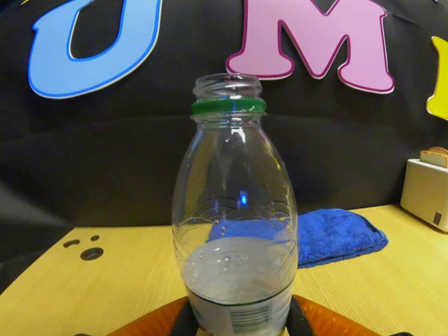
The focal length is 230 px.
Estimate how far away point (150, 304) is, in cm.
24.1
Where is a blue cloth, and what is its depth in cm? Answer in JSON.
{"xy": [340, 236], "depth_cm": 34.3}
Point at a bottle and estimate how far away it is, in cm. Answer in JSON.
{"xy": [234, 217], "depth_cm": 8.5}
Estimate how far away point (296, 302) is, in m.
0.128
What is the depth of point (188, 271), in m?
0.093
